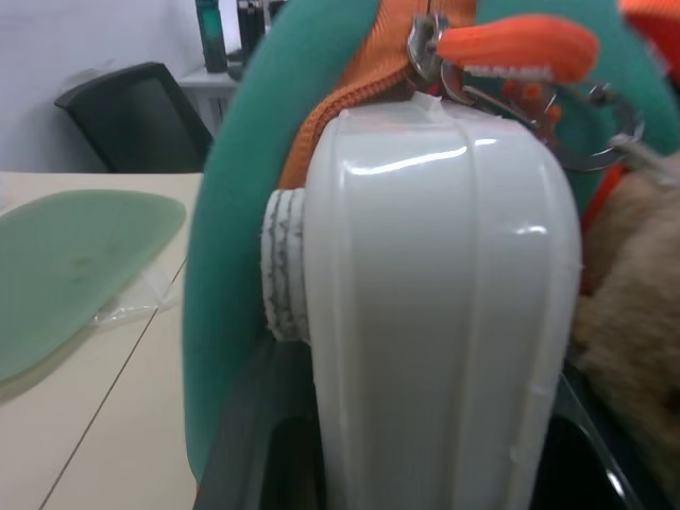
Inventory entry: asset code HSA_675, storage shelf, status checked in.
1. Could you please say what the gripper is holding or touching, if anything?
It isn't clear from this view whether the gripper is holding or touching anything, as a glossy white form blocks much of the scene.
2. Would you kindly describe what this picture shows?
A glossy white object fills the centre of this close-up, in front of a green, padded-looking item with orange straps and metal clips, with brown fuzzy material to the right and a pale table, a flat green item and a dark chair to the left.
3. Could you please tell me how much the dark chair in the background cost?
I'm sorry, but the chair's price can't be told from this photo.
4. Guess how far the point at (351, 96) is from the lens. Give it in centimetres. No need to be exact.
8
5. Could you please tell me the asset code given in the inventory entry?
The asset code in the entry is HSA_675.
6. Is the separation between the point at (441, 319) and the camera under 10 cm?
Yep
